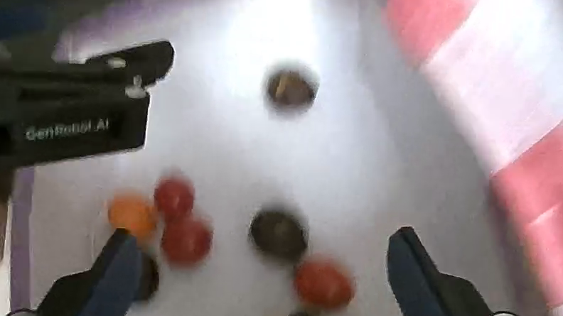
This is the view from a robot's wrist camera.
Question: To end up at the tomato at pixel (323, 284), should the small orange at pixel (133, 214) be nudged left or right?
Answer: right

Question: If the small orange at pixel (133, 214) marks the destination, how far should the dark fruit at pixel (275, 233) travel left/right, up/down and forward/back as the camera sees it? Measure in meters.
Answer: 0.110 metres left, 0.008 metres up, 0.020 metres forward

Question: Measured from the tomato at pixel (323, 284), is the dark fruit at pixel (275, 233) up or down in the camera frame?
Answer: up

